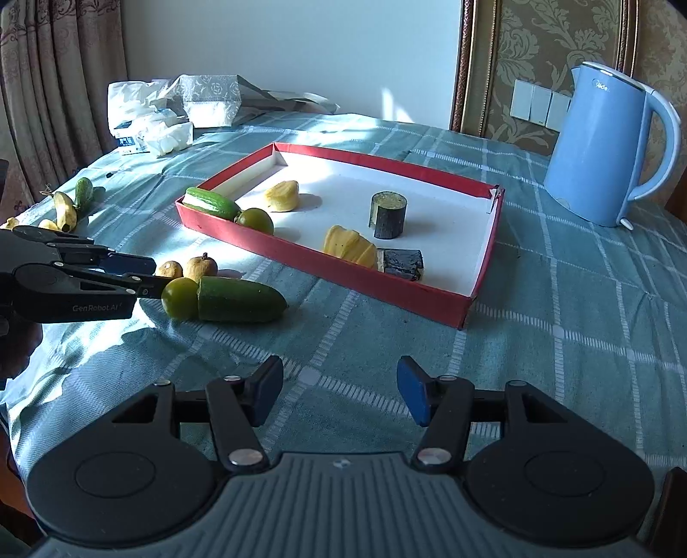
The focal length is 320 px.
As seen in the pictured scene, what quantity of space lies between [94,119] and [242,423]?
4.355 feet

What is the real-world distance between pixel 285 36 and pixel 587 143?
0.793 metres

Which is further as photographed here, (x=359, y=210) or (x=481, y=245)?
(x=359, y=210)

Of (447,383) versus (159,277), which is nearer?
(447,383)

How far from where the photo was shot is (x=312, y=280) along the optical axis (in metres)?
0.272

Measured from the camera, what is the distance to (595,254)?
30.5 centimetres

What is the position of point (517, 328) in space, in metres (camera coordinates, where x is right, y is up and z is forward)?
(0.143, -0.034, 0.231)

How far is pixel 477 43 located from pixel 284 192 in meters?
0.557

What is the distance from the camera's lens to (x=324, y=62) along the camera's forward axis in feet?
2.342

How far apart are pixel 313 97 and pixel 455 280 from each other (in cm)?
55.8

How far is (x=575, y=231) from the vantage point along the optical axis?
33.7cm

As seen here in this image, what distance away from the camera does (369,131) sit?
563 millimetres

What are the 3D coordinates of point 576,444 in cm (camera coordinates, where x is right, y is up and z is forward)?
(5.2, -3.5, 5.0)

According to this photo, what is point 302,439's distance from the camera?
0.572 feet

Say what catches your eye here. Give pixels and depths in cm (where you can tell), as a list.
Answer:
- small cucumber (84, 193): 38.3 cm
- blue kettle (602, 145)
- red tray (326, 271): 26.0 cm
- green tomato (180, 297): 22.0 cm
- grey bag (208, 94): 56.7 cm

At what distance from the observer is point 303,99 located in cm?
64.0

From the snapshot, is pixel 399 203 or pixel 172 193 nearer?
pixel 399 203

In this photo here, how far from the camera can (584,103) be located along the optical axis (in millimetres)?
301
